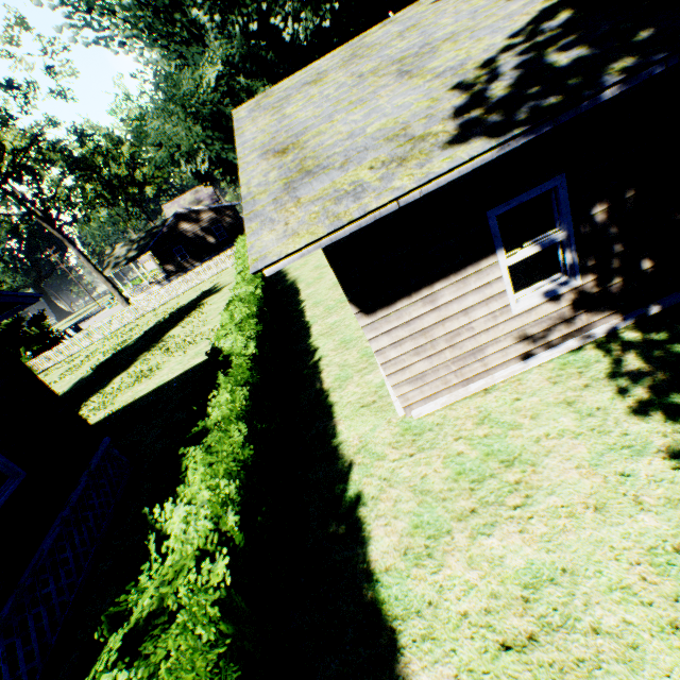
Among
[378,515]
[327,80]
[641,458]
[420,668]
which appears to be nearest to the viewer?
[420,668]

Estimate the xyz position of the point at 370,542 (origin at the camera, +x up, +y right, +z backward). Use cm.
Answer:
(-259, 39, -435)

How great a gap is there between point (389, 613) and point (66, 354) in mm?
36811

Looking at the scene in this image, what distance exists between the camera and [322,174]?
376cm

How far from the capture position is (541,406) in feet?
15.9

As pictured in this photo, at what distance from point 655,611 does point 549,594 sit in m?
0.75

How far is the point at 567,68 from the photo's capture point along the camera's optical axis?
310cm

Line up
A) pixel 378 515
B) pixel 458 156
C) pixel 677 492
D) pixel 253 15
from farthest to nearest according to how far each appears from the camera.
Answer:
pixel 253 15, pixel 378 515, pixel 677 492, pixel 458 156

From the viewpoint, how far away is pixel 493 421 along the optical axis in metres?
4.99

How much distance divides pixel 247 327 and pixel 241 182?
158 inches

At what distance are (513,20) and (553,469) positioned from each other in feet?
18.7

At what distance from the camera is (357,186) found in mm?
3271

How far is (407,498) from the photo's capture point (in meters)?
4.61

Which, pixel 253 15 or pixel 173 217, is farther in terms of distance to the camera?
pixel 173 217

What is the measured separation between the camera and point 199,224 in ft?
124

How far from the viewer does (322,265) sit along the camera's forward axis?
55.7 ft

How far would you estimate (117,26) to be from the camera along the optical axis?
14867 mm

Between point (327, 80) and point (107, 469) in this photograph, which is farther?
point (107, 469)

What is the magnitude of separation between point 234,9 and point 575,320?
16.0 metres

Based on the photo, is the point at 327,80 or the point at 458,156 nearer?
the point at 458,156

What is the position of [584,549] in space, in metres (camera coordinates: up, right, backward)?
(-2.05, 2.39, -3.32)

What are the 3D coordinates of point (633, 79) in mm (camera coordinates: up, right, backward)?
(2137, 2407, -2785)

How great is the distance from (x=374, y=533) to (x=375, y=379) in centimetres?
321
